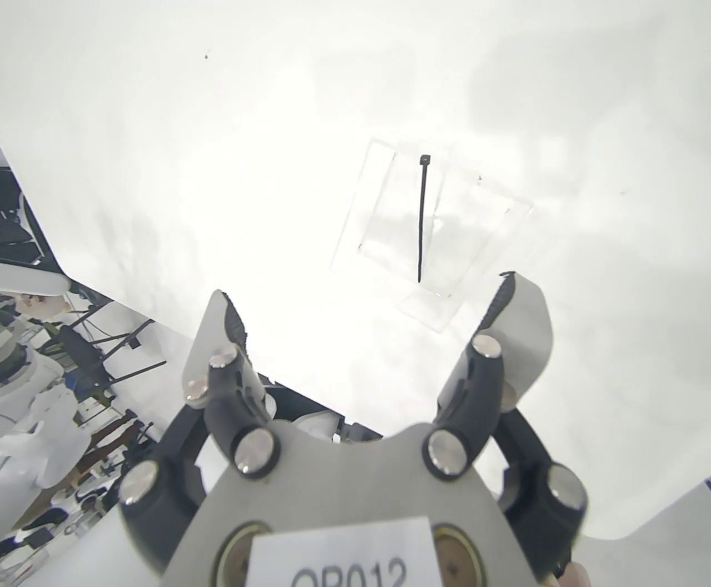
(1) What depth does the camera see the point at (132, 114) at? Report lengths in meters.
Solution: About 0.268 meters
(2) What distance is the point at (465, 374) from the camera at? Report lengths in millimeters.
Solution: About 71 millimeters
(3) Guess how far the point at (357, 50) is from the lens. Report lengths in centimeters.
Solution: About 16.2 centimeters
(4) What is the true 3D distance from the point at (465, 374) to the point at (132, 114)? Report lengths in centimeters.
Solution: About 39.8 centimeters
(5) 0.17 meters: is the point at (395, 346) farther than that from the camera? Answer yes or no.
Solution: Yes
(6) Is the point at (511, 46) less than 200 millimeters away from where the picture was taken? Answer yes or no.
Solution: Yes
